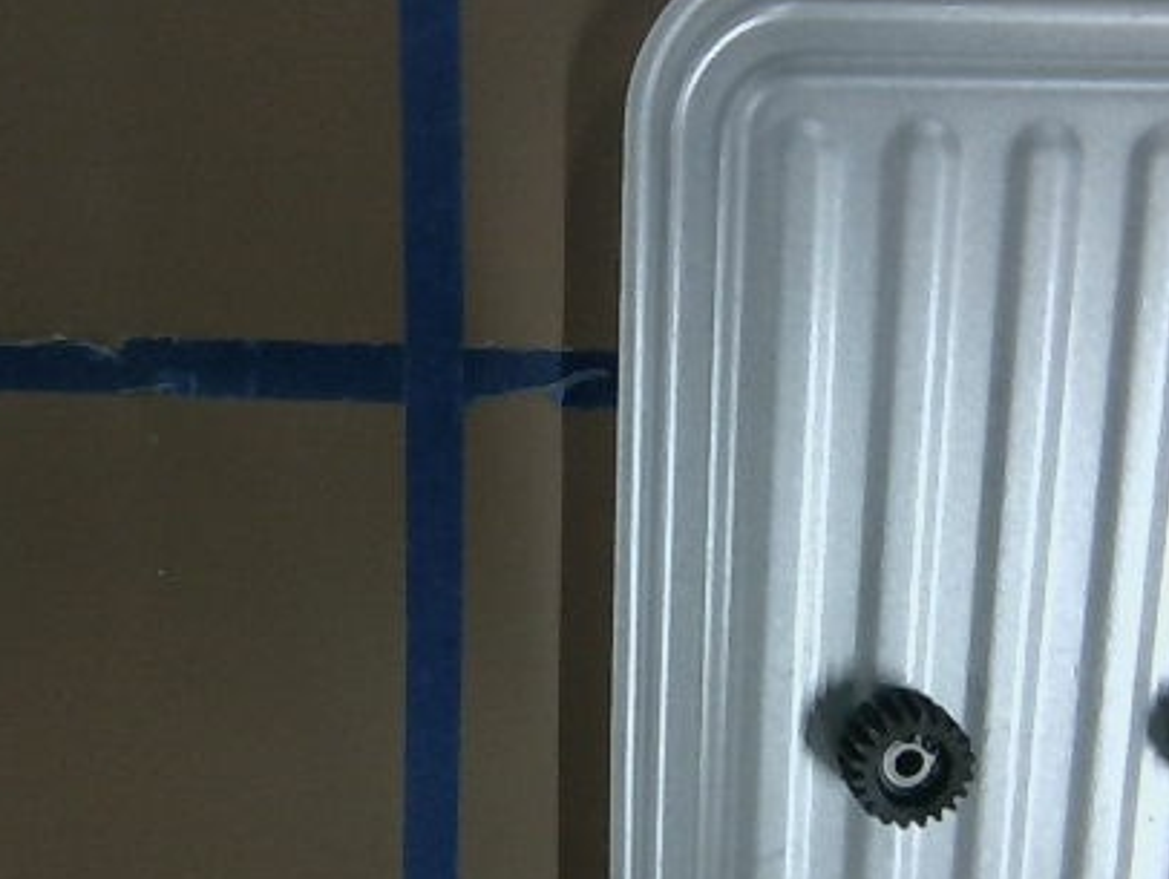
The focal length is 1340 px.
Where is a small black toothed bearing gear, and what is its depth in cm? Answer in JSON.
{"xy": [908, 765], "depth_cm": 23.3}
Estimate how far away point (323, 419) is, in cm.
22.7
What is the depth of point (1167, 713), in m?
0.24
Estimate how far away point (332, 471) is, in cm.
22.9
